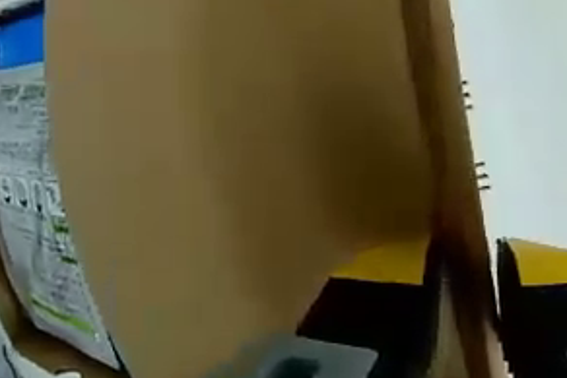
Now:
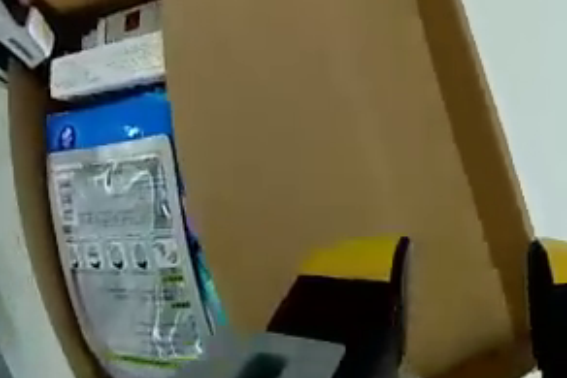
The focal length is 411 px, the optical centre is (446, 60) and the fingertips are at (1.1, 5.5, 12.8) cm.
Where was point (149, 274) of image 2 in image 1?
[43, 219]
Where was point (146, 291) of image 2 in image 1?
[44, 238]
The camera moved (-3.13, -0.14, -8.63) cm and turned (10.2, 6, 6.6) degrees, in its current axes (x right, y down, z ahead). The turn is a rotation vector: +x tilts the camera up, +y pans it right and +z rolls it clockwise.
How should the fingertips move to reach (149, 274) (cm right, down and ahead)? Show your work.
Same point in image 1: (43, 219)
Lens distortion: too large to triangulate
Depth ~ 16.4 cm
Right of the camera ~ -17.0 cm
Down from the camera ~ 12.3 cm
From the fingertips = (right, down, depth) - fingertips = (-17.0, 12.3, 16.4) - (1.1, 5.5, 12.8) = (-18.1, 6.8, 3.6) cm
Would closing now pinch that exact spot? no
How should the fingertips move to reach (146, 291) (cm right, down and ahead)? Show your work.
Same point in image 1: (44, 238)
Lens distortion: too large to triangulate
Depth ~ 16.1 cm
Right of the camera ~ -17.4 cm
Down from the camera ~ 13.5 cm
From the fingertips = (right, down, depth) - fingertips = (-17.4, 13.5, 16.1) - (1.1, 5.5, 12.8) = (-18.5, 8.0, 3.3) cm
Would closing now pinch that exact spot? no
